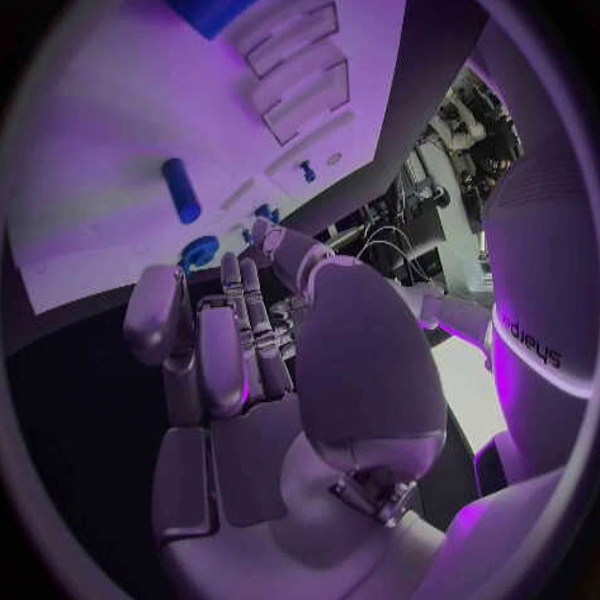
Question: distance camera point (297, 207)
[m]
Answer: 0.320 m

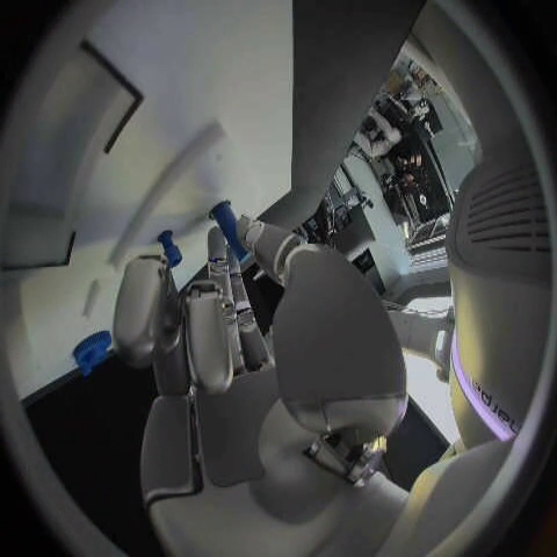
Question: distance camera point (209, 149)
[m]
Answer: 0.073 m

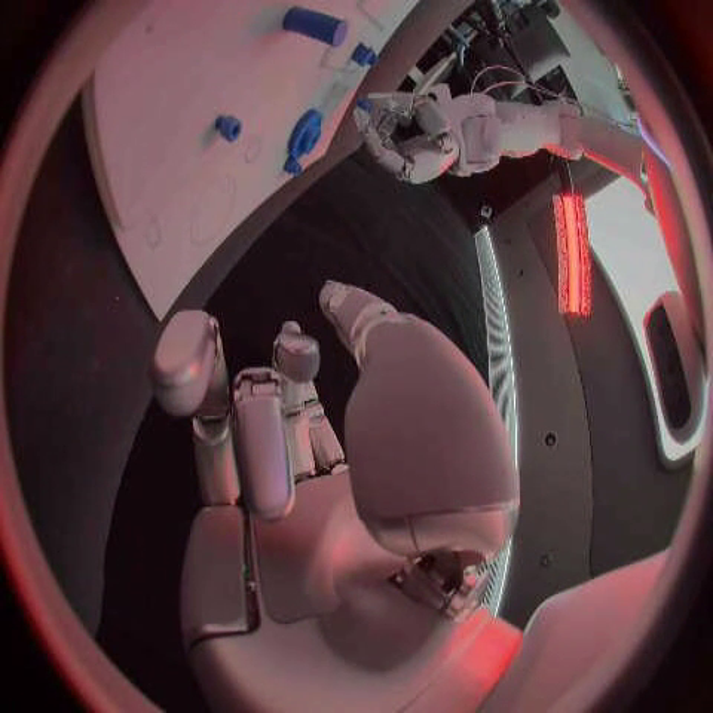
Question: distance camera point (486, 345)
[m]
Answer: 2.185 m

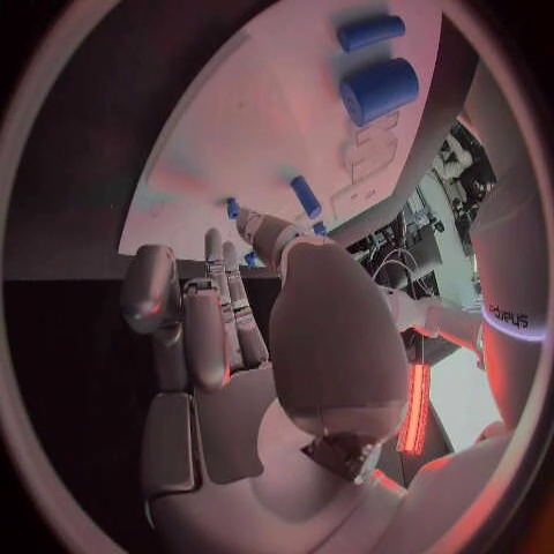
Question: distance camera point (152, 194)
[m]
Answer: 0.105 m

